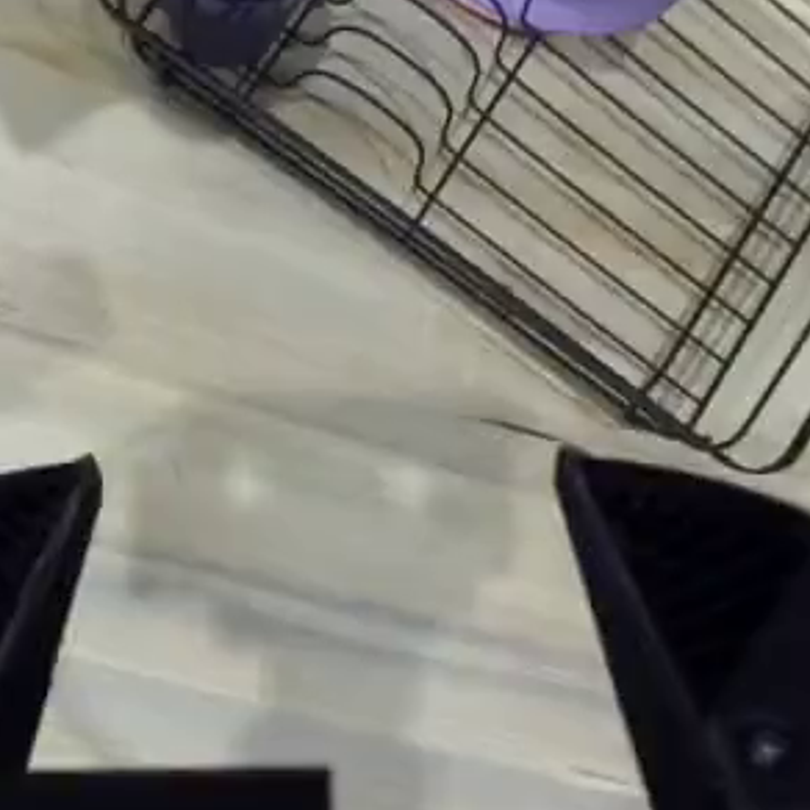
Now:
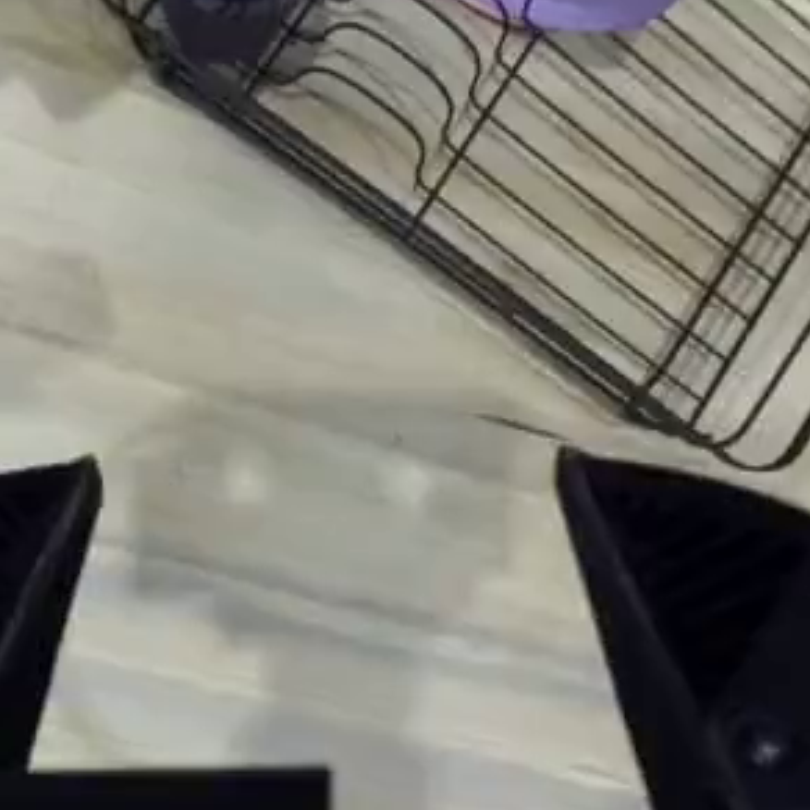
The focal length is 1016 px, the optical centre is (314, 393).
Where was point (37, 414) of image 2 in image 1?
[35, 417]
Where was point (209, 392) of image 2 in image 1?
[207, 394]
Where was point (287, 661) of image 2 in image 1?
[285, 663]
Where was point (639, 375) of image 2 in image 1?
[638, 378]
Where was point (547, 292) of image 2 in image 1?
[546, 294]
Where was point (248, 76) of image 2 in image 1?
[247, 79]
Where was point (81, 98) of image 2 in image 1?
[80, 101]
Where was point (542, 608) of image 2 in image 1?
[541, 610]
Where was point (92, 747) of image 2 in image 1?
[91, 748]
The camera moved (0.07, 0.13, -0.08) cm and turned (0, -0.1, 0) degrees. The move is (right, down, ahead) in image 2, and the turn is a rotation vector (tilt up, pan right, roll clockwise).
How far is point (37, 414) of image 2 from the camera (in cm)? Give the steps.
In image 1: (35, 417)
Lens distortion: small
Without the rotation = (35, 417) rotated by (0, 0.1, 0) degrees = (37, 417)
Disparity in y = 417 - 414 = 3 px, too small to triangulate
Depth by eye ≈ 50.8 cm
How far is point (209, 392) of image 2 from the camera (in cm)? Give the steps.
In image 1: (207, 394)
Lens distortion: small
Without the rotation = (207, 394) rotated by (0, 0.1, 0) degrees = (209, 394)
Disparity in y = 394 - 392 = 2 px, too small to triangulate
Depth by eye ≈ 52.4 cm
